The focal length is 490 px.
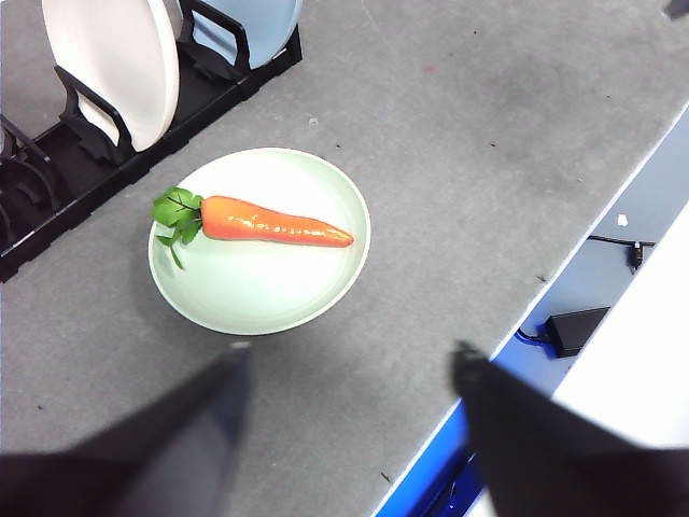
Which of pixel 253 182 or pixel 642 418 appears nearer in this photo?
pixel 642 418

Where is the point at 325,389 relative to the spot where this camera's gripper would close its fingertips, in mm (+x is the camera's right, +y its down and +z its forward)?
(-22, 79, 266)

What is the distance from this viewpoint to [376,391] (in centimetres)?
39.6

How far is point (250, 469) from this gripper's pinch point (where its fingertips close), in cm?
28.2

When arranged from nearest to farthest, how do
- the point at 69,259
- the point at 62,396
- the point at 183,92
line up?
1. the point at 62,396
2. the point at 69,259
3. the point at 183,92

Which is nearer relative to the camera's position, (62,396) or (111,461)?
(111,461)

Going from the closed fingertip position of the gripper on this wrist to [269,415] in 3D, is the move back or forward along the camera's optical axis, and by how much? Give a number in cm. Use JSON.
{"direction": "forward", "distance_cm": 25.6}

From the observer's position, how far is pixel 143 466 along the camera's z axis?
0.07 m

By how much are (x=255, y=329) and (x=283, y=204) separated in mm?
135

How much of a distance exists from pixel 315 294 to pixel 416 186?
6.23 inches

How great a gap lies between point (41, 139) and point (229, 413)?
52.9 cm

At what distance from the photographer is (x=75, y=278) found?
453 mm

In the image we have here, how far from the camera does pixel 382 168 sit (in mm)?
510

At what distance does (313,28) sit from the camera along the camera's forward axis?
2.038 feet

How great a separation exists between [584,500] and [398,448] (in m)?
0.32

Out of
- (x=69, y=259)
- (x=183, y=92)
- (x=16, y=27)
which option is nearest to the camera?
(x=69, y=259)

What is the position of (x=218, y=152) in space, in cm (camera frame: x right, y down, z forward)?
(-14.4, -11.5, 52.6)

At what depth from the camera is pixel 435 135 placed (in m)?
0.53

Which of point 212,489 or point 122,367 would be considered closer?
point 212,489

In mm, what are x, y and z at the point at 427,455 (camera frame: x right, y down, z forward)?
(61, 158, 395)

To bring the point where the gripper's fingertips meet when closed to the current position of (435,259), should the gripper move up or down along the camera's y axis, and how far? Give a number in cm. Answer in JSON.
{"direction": "up", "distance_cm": 2.7}

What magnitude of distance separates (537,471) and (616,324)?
376mm

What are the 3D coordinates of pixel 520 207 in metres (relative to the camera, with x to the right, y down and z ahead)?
(0.166, -0.051, 0.483)

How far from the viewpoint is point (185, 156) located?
0.52 meters

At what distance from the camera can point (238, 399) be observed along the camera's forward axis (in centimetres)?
11.5

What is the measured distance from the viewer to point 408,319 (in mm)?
427
